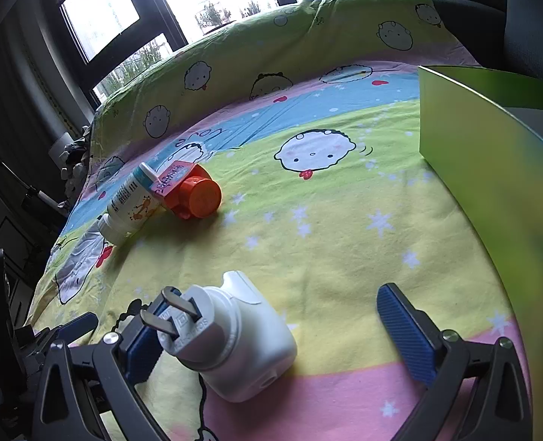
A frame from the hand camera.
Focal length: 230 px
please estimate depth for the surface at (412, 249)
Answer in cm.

11.0 cm or so.

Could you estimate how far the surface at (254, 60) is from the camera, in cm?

It's roughly 41.1 cm from the lens.

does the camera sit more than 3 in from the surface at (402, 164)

yes

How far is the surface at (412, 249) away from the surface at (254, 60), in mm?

About 483 mm.

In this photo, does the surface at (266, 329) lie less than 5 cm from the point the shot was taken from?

no

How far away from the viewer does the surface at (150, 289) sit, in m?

Somewhere near 0.172 m.

